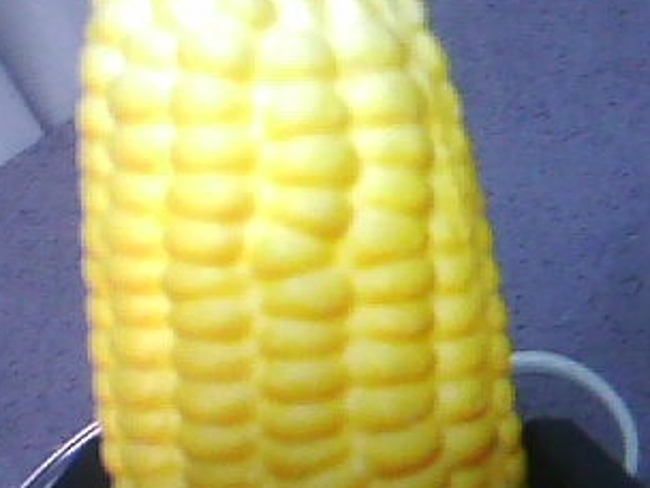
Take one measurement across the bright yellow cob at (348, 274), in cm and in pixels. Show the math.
True size ≈ 3.8 cm
Opposite edges: (90, 306), (493, 257)
Apparent size = √((493 − 90)² + (306 − 257)²) = 406 px
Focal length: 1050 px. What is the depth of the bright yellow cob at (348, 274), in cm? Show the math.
Depth = focal length × true size ÷ apparent size = 1050 × 3.8 ÷ 406 = 9.8 cm
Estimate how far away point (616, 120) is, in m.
0.578
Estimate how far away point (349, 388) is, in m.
0.092
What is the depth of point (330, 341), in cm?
9.1
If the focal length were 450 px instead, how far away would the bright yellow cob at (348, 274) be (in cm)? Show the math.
Depth = focal length × true size ÷ apparent size = 450 × 3.8 ÷ 406 = 4.2 cm
